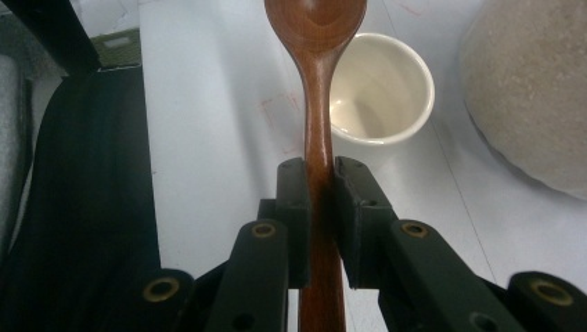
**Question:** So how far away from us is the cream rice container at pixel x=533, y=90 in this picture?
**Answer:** 14.6 centimeters

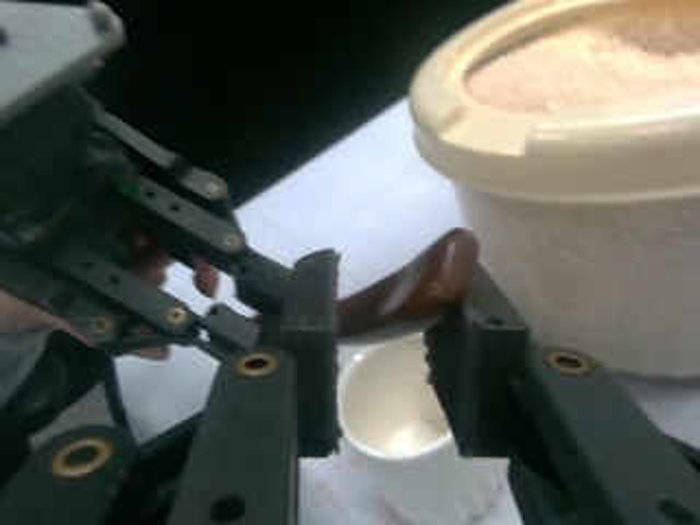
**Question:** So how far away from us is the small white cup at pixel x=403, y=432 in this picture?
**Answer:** 24.7 centimeters

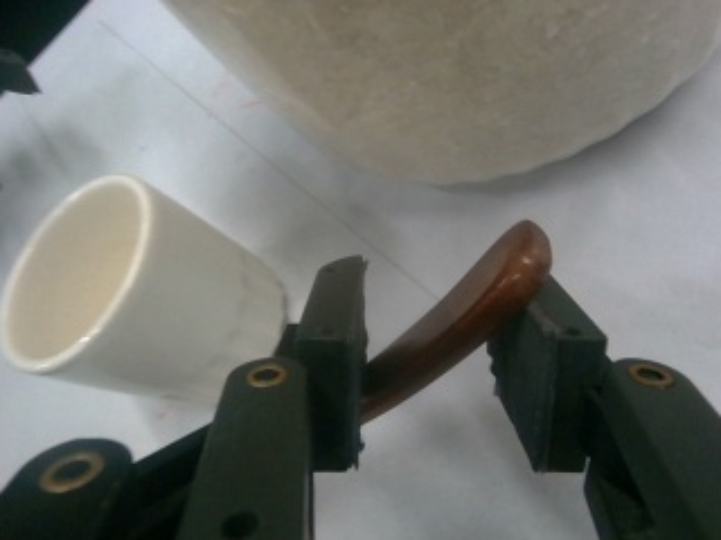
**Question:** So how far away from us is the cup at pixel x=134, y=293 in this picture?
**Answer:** 13.2 centimeters

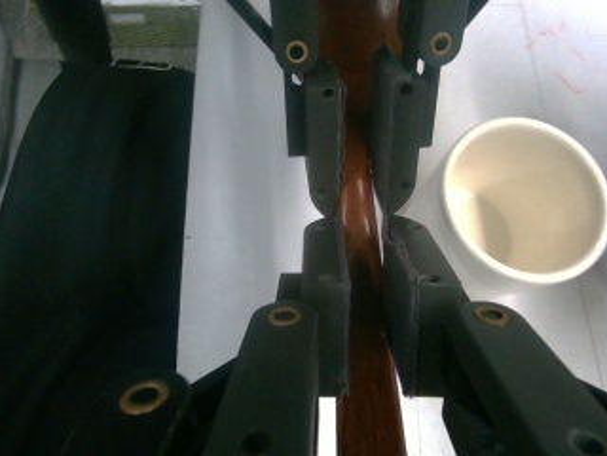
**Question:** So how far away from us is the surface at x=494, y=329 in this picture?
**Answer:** 6.3 centimeters

